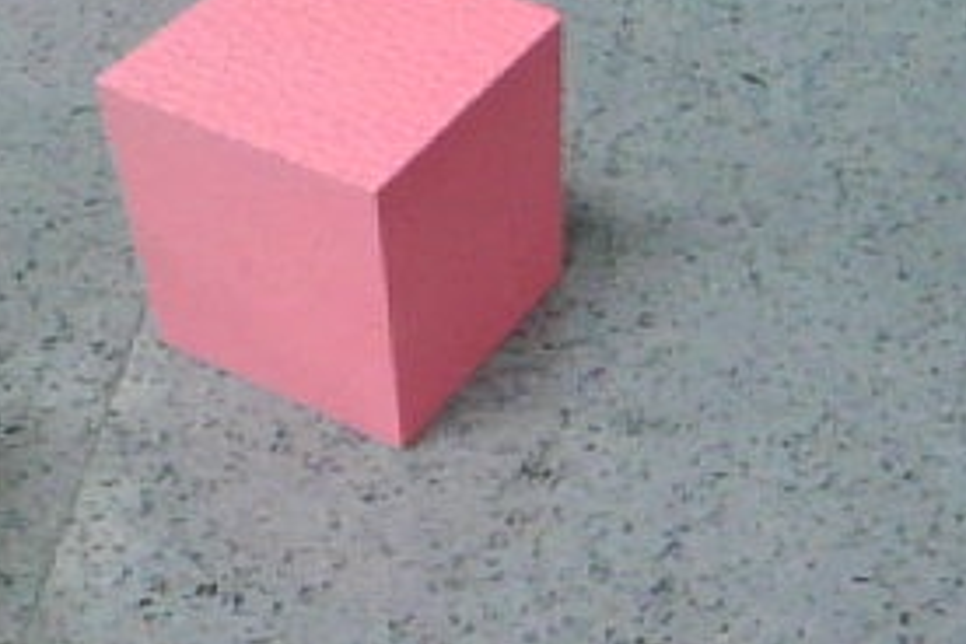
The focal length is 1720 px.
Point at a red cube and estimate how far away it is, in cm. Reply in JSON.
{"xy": [334, 134], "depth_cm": 29.0}
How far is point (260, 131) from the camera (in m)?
0.291
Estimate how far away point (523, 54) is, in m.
0.305
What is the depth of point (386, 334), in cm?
30.3
